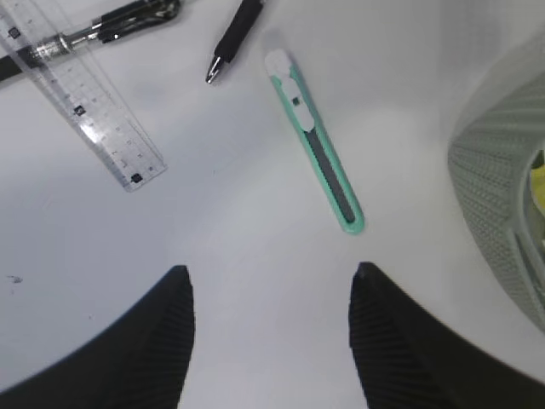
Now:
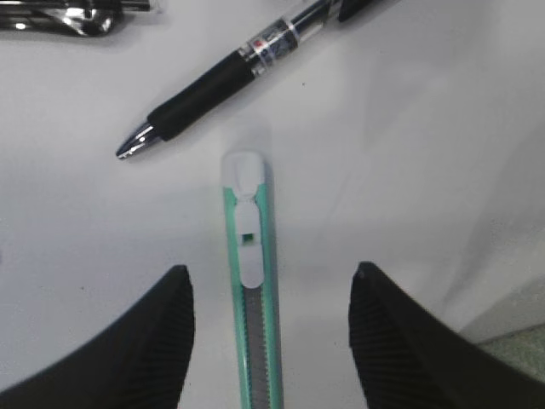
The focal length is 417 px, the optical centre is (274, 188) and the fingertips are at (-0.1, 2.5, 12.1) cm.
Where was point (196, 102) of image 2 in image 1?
[238, 30]
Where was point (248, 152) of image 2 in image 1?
[276, 50]
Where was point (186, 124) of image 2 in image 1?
[237, 47]
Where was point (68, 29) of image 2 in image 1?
[157, 20]
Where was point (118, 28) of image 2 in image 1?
[180, 10]
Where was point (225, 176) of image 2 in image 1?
[268, 69]
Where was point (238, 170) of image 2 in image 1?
[274, 63]
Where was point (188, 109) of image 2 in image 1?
[235, 36]
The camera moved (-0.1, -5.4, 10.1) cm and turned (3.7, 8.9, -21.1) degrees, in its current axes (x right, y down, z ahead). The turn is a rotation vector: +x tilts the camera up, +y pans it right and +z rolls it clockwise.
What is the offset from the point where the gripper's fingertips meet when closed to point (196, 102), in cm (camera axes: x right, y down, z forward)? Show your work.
In image 1: (238, 30)
Lens distortion: small
Without the rotation = (238, 30) rotated by (-3.7, -8.9, 21.1) degrees = (229, 43)
Parallax in y = 43 − 102 = -59 px
Pixels from centre = 43 − 188 = -145 px
Depth = (focal length × move down − pixels from centre × move ahead) ÷ parallax = (417 × (-5.4) − (-145) × 10.1) ÷ (-59) = (-2251.8 − (-1464.5)) ÷ (-59) = -787.3 ÷ (-59) = 13.3 cm
Right of the camera = (x − centre x) × depth ÷ focal length = (196 − 274) × 13.3 ÷ 417 = -2.5 cm
Down from the camera = (y − centre y) × depth ÷ focal length = (102 − 188) × 13.3 ÷ 417 = -2.7 cm
From the fingertips = (right, down, depth) − fingertips = (-2.5, -2.7, 13.3) − (-0.1, 2.5, 12.1) = (-2.4, -5.2, 1.2) cm
Is that point where the fingertips would close? no
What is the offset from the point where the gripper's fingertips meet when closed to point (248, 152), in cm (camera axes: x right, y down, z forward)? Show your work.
In image 1: (276, 50)
Lens distortion: small
Without the rotation = (276, 50) rotated by (-3.7, -8.9, 21.1) degrees = (257, 77)
Parallax in y = 77 − 152 = -75 px
Pixels from centre = 77 − 188 = -111 px
Depth = (focal length × move down − pixels from centre × move ahead) ÷ parallax = (417 × (-5.4) − (-111) × 10.1) ÷ (-75) = (-2251.8 − (-1121.1)) ÷ (-75) = -1130.7 ÷ (-75) = 15.1 cm
Right of the camera = (x − centre x) × depth ÷ focal length = (248 − 274) × 15.1 ÷ 417 = -0.9 cm
Down from the camera = (y − centre y) × depth ÷ focal length = (152 − 188) × 15.1 ÷ 417 = -1.3 cm
From the fingertips = (right, down, depth) − fingertips = (-0.9, -1.3, 15.1) − (-0.1, 2.5, 12.1) = (-0.8, -3.8, 3.0) cm
Is that point where the fingertips would close? no
